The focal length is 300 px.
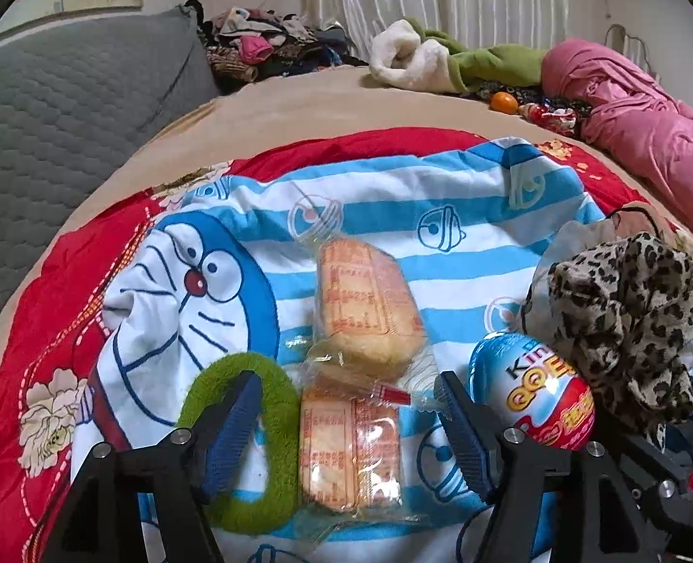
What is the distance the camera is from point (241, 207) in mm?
186

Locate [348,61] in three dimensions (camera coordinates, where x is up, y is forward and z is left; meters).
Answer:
(1.392, 1.515, -0.005)

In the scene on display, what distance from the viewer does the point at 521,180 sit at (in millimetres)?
178

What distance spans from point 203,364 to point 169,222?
10.0cm

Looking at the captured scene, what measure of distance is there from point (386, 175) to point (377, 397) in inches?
5.53

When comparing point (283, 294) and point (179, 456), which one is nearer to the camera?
point (179, 456)

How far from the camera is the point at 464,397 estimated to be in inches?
3.56

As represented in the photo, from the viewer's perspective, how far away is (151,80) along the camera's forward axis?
2.270ft

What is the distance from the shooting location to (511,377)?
9.5 cm

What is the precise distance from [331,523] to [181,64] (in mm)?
1420

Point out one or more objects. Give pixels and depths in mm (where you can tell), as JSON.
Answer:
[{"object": "blue-and-white striped cartoon cloth", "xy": [384, 216], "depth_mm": 193}, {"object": "green fuzzy hair ring", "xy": [278, 430]}, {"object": "wrapped cake", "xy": [351, 454], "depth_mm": 93}, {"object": "toy egg", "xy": [535, 391], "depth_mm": 85}]

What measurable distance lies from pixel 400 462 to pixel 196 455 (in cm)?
7.3

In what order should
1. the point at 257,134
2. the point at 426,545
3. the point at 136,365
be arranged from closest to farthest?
the point at 426,545
the point at 136,365
the point at 257,134

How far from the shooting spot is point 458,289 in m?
0.173

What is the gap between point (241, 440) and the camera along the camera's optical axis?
86mm

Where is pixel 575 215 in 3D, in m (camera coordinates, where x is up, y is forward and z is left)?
(0.047, 0.157, -0.156)

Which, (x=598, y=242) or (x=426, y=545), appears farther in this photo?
(x=598, y=242)

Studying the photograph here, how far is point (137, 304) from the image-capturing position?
122mm
